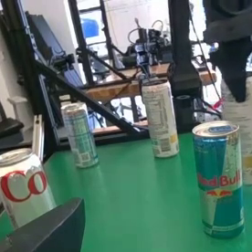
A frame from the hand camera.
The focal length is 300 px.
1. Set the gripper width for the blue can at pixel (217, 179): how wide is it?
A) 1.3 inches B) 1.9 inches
B
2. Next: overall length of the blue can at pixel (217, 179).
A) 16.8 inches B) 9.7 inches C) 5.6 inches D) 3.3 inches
C
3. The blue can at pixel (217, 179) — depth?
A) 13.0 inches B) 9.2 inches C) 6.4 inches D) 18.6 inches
A
